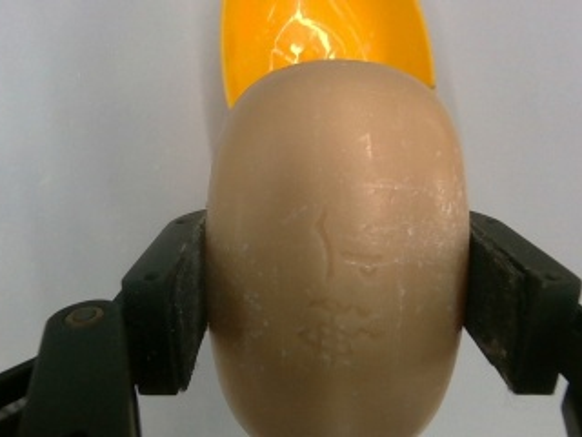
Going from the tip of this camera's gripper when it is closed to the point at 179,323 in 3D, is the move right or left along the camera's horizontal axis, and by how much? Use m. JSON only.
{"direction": "left", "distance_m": 0.031}

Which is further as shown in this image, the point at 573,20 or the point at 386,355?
the point at 573,20

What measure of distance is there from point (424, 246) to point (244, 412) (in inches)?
1.89

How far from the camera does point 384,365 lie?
70mm

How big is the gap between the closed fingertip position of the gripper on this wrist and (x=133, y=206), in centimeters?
11.5

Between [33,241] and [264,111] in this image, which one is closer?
[264,111]

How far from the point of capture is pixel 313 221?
0.066 meters

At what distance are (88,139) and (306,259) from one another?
0.162m

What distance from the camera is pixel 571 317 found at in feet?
0.209

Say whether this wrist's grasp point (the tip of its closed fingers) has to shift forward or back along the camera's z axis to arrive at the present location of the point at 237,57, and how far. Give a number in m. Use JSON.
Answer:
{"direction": "forward", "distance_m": 0.066}

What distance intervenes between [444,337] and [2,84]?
0.215m

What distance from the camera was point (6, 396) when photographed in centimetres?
6.2

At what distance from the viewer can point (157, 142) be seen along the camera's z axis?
18.9 centimetres

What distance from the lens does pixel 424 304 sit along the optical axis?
70 mm

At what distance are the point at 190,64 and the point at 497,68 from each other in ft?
0.512

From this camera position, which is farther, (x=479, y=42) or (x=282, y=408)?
(x=479, y=42)

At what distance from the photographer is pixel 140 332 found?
0.066m

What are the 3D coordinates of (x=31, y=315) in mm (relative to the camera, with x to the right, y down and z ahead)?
(-120, 45, 184)

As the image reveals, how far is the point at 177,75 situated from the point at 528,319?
0.179 metres

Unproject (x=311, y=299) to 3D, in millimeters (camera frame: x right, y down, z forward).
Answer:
(4, 14, 68)

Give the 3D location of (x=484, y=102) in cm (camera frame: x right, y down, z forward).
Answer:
(10.0, -6.0, 20.1)

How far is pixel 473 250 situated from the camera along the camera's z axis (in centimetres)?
7.8

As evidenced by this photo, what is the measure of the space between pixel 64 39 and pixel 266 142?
17.3cm

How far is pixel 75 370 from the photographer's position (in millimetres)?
55

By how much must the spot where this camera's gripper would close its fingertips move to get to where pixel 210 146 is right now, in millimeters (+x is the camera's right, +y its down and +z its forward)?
(-50, -41, 79)
